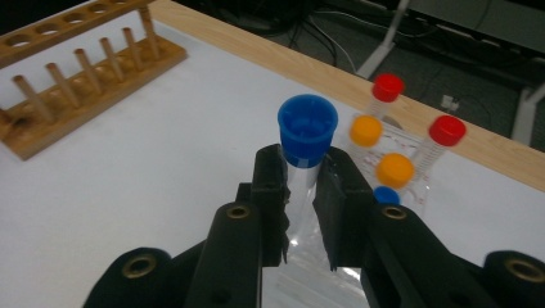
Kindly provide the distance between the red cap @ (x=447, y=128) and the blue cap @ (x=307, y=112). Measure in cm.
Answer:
15.4
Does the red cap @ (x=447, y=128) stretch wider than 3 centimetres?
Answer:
No.
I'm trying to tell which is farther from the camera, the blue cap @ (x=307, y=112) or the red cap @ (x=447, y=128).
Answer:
red cap
